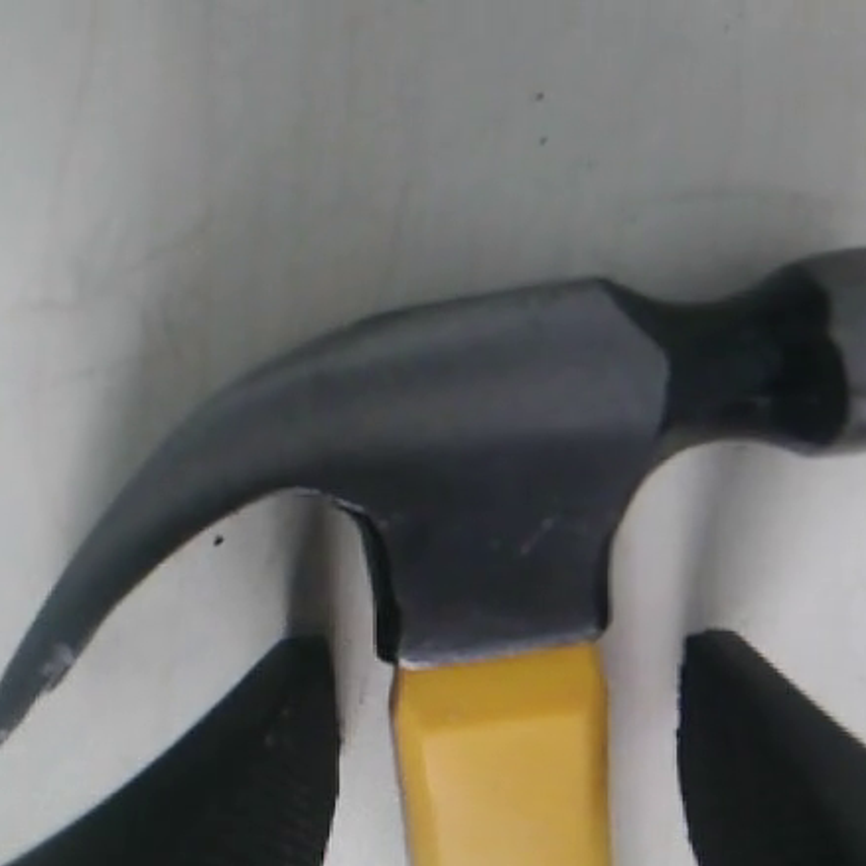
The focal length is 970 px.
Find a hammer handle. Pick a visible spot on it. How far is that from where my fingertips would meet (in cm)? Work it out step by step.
Where the fingertips would meet: at (509, 709), depth ~ 12.0 cm
Hammer handle: at (498, 738), depth ~ 10.6 cm
Forward = object depth - fingertip depth = 10.6 - 12.0 = -1.4 cm
Right of the fingertips ~ -0.1 cm
Down from the fingertips ~ -0.1 cm
Distance = sqrt(forward**2 + right**2 + down**2) = sqrt((-1.4)**2 + (-0.1)**2 + (-0.1)**2) = 1.4 cm
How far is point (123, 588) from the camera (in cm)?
9.7
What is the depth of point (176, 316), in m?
0.113
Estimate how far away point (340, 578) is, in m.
0.121
